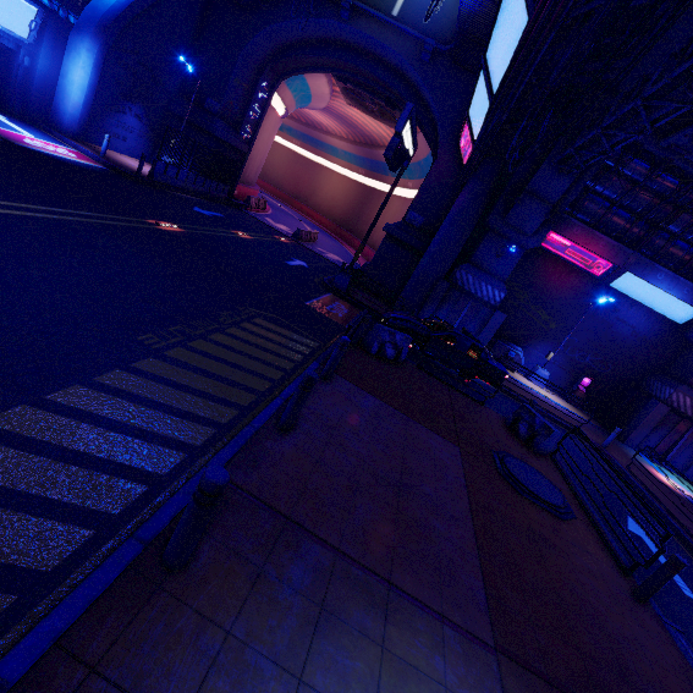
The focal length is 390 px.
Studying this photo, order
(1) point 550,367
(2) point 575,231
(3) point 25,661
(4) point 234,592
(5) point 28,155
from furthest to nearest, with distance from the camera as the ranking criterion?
(1) point 550,367
(2) point 575,231
(5) point 28,155
(4) point 234,592
(3) point 25,661

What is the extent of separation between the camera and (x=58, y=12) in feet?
58.7

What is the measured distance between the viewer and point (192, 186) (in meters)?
23.3

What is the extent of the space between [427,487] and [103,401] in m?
5.29

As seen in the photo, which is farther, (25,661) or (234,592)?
(234,592)

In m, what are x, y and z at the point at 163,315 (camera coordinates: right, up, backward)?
(-3.80, 0.63, -8.01)

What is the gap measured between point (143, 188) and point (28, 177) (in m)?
7.21

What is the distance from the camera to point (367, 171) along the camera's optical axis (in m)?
51.2

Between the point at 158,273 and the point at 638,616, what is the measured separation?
39.9 ft

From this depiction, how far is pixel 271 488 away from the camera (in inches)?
195

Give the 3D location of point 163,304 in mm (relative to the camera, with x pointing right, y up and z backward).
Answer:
(-4014, 901, -8462)

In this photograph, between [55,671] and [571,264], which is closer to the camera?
[55,671]

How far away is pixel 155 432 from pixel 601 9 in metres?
10.2

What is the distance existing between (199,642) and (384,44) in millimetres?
26725

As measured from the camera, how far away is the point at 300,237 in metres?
29.5

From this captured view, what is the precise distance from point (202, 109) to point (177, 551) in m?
27.6

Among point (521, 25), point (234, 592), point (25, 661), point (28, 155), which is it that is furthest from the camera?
point (28, 155)

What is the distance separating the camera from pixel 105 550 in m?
3.47

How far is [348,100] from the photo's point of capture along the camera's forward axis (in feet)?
102

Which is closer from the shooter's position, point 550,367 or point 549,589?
point 549,589

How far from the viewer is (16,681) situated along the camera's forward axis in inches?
93.0

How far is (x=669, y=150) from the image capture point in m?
17.8

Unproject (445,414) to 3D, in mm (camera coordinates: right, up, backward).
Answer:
(2713, -1894, -10814)
